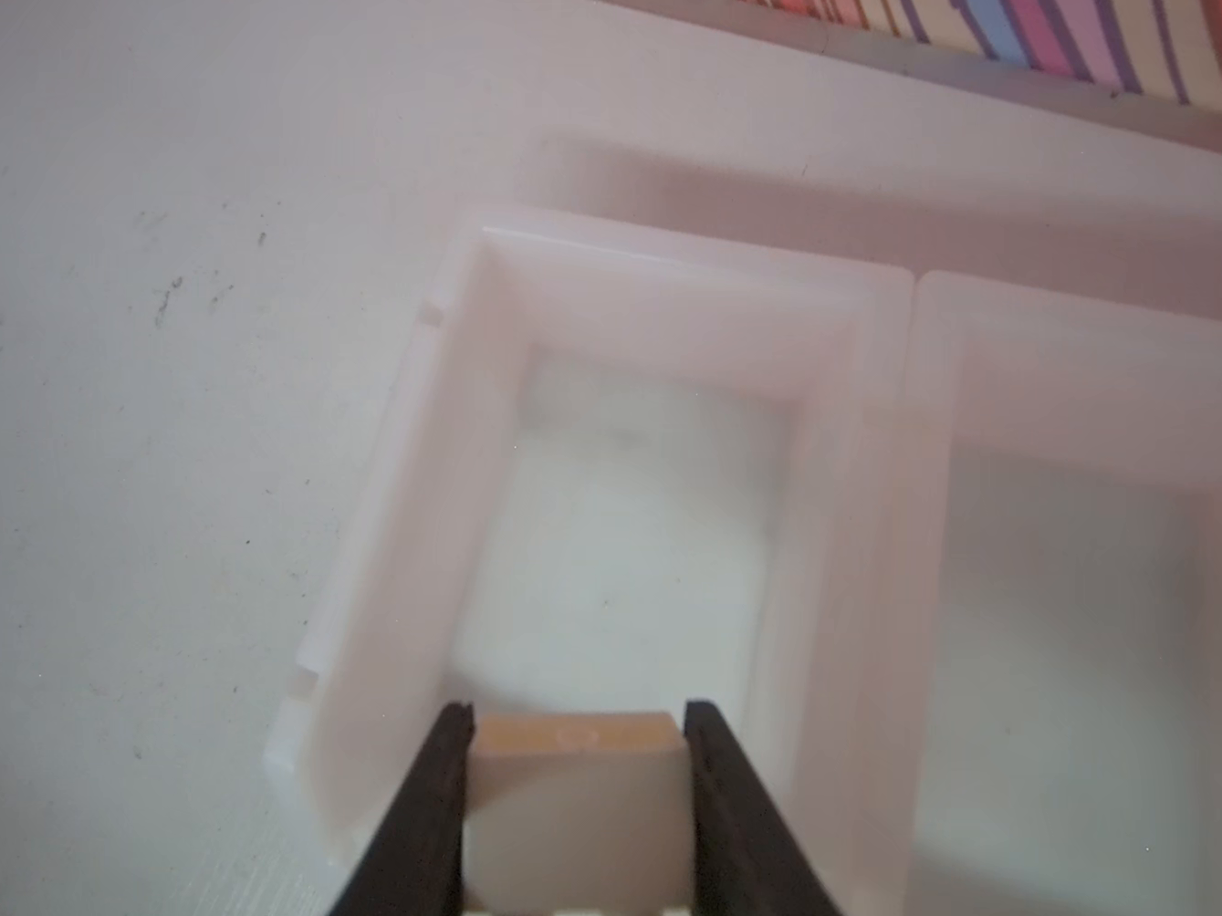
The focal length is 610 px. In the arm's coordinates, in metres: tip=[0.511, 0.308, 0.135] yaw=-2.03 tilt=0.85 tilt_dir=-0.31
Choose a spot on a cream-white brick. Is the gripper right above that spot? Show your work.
Cream-white brick: pixel (574, 792)
Going straight down, the gripper lands at: (558, 741)
Error right in the image ≈ 0.006 m
Error up in the image ≈ -0.003 m
Image right, in the arm's axes = (cos(yaw), sin(yaw)) = (cos(-2.03), sin(-2.03)) = (-0.443, -0.896)
Image up, in the arm's axes = (-sin(yaw), cos(yaw)) = (0.896, -0.443)
Move = error right · image right + error up · image up = 0.006 · (-0.443, -0.896) + (-0.003) · (0.896, -0.443) = (-0.005, -0.004) m
Target = tip + move = (0.511, 0.308) + (-0.005, -0.004) = (0.506, 0.304) m
Distance to move = √((-0.005)² + (-0.004)²) = 0.006 m
Lined up (within 0.02 m)? 0.006 < 0.02, so yes
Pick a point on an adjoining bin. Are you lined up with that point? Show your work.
Adjoining bin: pixel (1053, 338)
Going straight down, the gripper lands at: (558, 741)
Error right in the image ≈ 0.108 m
Error up in the image ≈ 0.073 m
Image right, in the arm's axes = (cos(yaw), sin(yaw)) = (cos(-2.03), sin(-2.03)) = (-0.443, -0.896)
Image up, in the arm's axes = (-sin(yaw), cos(yaw)) = (0.896, -0.443)
Move = error right · image right + error up · image up = 0.108 · (-0.443, -0.896) + 0.073 · (0.896, -0.443) = (0.018, -0.129) m
Target = tip + move = (0.511, 0.308) + (0.018, -0.129) = (0.529, 0.179) m
Distance to move = √(0.018² + (-0.129)²) = 0.130 m
Lined up (within 0.02 m)? 0.130 ≥ 0.02, so no
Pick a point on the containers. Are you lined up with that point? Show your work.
Containers: pixel (389, 527)
Going straight down, the gripper lands at: (558, 741)
Error right in the image ≈ -0.049 m
Error up in the image ≈ 0.039 m
Image right, in the arm's axes = (cos(yaw), sin(yaw)) = (cos(-2.03), sin(-2.03)) = (-0.443, -0.896)
Image up, in the arm's axes = (-sin(yaw), cos(yaw)) = (0.896, -0.443)
Move = error right · image right + error up · image up = -0.049 · (-0.443, -0.896) + 0.039 · (0.896, -0.443) = (0.057, 0.027) m
Target = tip + move = (0.511, 0.308) + (0.057, 0.027) = (0.568, 0.335) m
Distance to move = √(0.057² + 0.027²) = 0.063 m
Lined up (within 0.02 m)? 0.063 ≥ 0.02, so no
